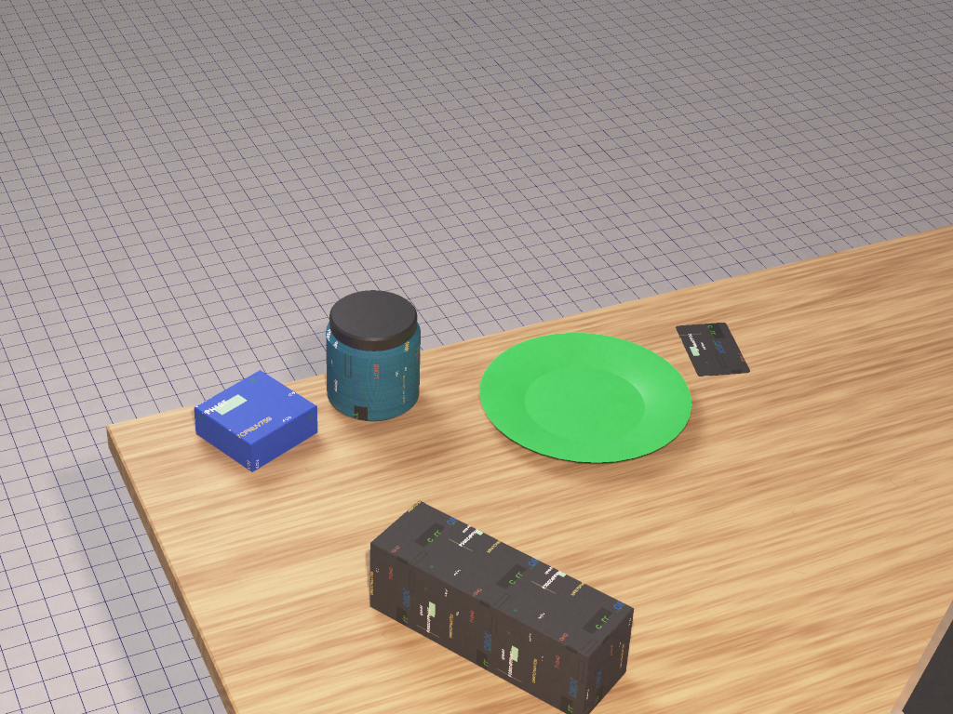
1. Please report the distance between the lens and the box at x=501, y=609.
[1] 1.33 metres [2] 0.37 metres [3] 0.71 metres
[1] 1.33 metres
2. Tell me how far into the scene the card at x=712, y=350 sits, measured from the camera.
[1] 1.74 metres [2] 0.80 metres [3] 0.17 metres [4] 0.37 metres
[1] 1.74 metres
3. dist the jar at x=373, y=355 to the plate at x=585, y=397?
[1] 0.22 metres [2] 0.46 metres [3] 0.11 metres [4] 0.05 metres
[1] 0.22 metres
4. What's the camera's distance to the jar at x=373, y=355?
[1] 1.58 metres [2] 10.77 metres [3] 2.99 metres [4] 5.68 metres
[1] 1.58 metres
5. So how far away from us is the plate at x=585, y=397 in this picture?
[1] 0.85 metres [2] 1.66 metres
[2] 1.66 metres
6. Which is the more faraway one, point x=497, y=587 or point x=557, y=178?
[1] point x=557, y=178 [2] point x=497, y=587
[1] point x=557, y=178
7. Point x=422, y=343 or point x=561, y=518: which one is nearer the camera?
[1] point x=561, y=518 [2] point x=422, y=343
[1] point x=561, y=518
